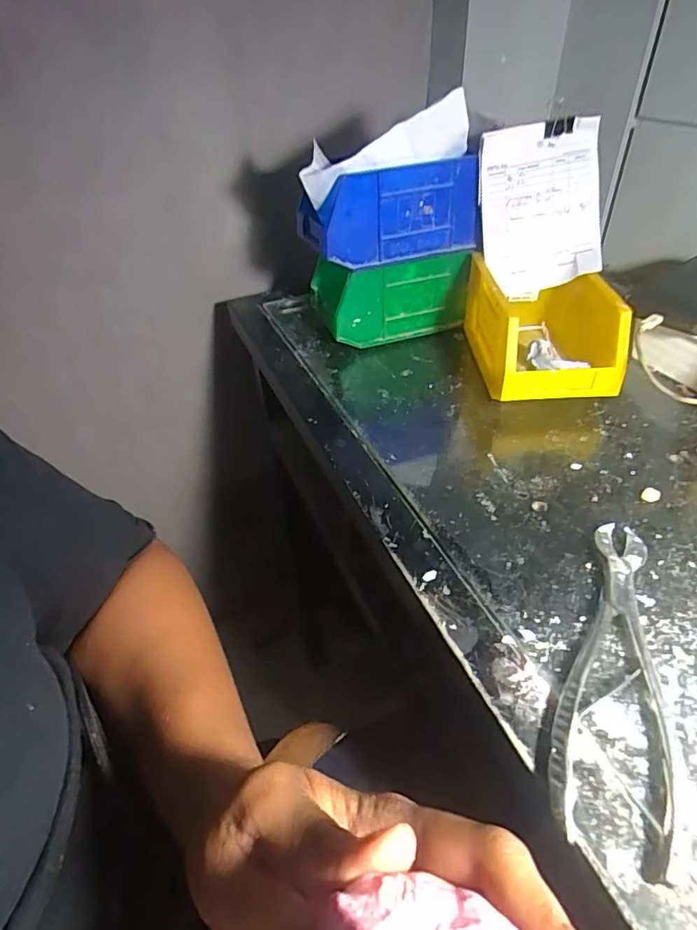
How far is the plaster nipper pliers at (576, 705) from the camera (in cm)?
28.7
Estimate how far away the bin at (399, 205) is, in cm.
51.2
